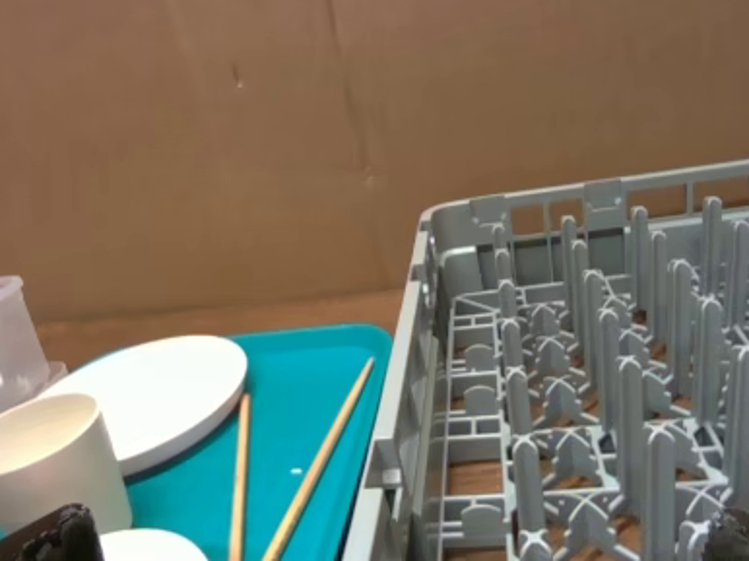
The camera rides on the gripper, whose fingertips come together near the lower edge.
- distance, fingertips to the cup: 285 mm
